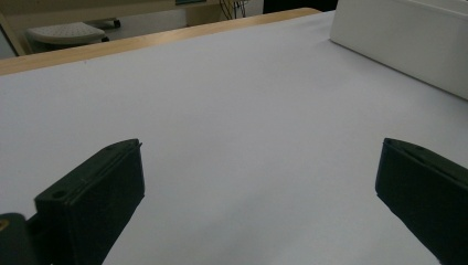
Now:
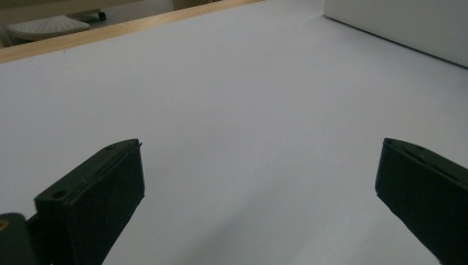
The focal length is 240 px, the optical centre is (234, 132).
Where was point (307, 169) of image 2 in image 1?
[304, 187]
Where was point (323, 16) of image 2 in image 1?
[329, 40]
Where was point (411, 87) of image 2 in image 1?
[408, 114]
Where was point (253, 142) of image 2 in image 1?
[255, 159]
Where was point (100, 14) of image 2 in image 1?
[116, 22]
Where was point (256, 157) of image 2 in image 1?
[257, 173]
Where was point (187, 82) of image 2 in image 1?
[197, 97]
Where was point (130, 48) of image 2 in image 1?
[146, 61]
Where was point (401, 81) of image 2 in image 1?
[399, 107]
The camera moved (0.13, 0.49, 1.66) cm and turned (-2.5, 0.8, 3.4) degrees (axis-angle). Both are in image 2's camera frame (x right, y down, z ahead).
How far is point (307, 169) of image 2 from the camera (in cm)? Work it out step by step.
In image 1: (304, 187)
Lens distortion: small
Corrected for the turn = (304, 187) rotated by (2.5, -0.8, -3.4) degrees = (303, 172)
Shift in x = 303 - 307 = -4 px, too small to triangulate
Estimated depth ≈ 18.9 cm
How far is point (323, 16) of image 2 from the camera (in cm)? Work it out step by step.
In image 1: (329, 40)
Lens distortion: small
Corrected for the turn = (329, 40) rotated by (2.5, -0.8, -3.4) degrees = (321, 23)
Shift in y = 23 - 16 = 7 px, too small to triangulate
Estimated depth ≈ 42.6 cm
